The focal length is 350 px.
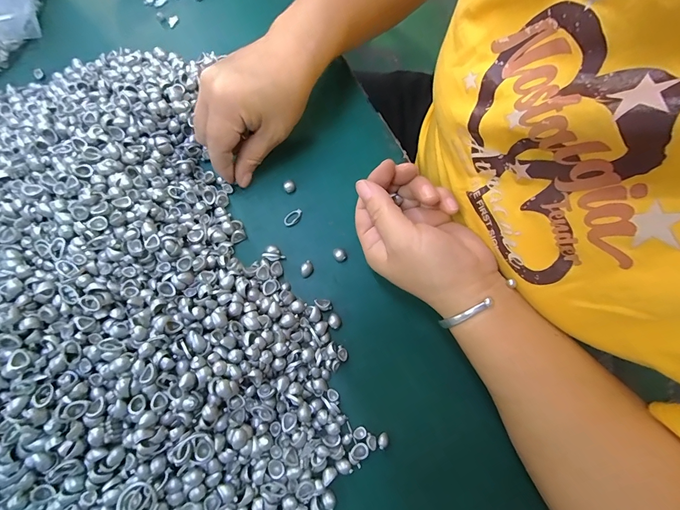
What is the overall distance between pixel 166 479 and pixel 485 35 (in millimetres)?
341

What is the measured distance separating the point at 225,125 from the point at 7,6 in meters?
0.30

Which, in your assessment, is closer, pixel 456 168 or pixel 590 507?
pixel 590 507

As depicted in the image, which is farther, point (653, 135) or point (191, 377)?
point (191, 377)

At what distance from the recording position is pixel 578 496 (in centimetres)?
18.5

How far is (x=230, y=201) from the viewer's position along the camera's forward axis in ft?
0.98

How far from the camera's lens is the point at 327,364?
257 mm

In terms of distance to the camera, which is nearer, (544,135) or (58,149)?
(544,135)

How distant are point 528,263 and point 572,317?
0.127ft

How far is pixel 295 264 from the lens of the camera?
11.13 inches

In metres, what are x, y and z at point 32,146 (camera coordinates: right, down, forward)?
(-0.246, -0.087, 0.276)

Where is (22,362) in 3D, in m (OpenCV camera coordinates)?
(-0.197, 0.067, 0.214)

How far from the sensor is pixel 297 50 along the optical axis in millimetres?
253

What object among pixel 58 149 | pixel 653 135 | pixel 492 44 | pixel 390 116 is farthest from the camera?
pixel 390 116

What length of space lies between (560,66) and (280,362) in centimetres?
24.6

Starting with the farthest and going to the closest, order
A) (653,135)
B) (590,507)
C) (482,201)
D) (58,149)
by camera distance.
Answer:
(58,149) > (482,201) > (590,507) > (653,135)

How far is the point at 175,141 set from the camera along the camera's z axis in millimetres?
308

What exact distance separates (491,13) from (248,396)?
28.7 centimetres

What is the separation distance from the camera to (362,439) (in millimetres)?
244

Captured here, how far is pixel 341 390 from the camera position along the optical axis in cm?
25.5

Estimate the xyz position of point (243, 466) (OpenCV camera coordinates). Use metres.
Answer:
(-0.064, 0.140, 0.228)

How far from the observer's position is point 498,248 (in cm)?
23.9

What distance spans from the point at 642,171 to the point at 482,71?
0.11 meters
